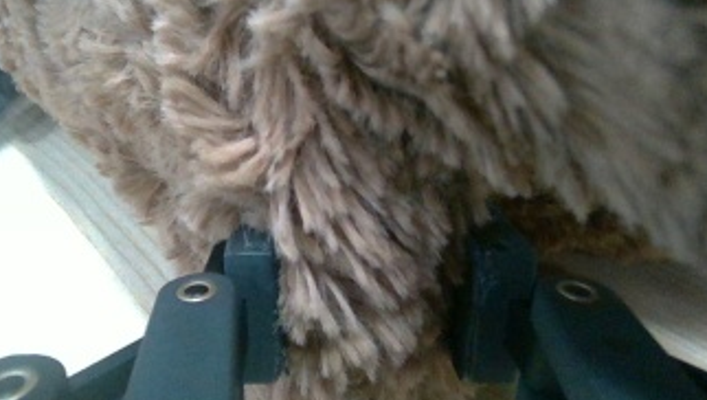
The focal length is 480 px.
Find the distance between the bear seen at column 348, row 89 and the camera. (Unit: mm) Estimated at 68 millimetres.
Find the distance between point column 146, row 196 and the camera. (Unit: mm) Estimated at 110 millimetres.
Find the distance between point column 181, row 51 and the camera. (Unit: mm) Estimated at 79 millimetres.
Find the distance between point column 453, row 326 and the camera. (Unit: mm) Estimated at 82 millimetres.
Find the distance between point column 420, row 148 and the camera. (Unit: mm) Estimated at 71 millimetres.
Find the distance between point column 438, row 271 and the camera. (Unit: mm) Estimated at 80 millimetres.
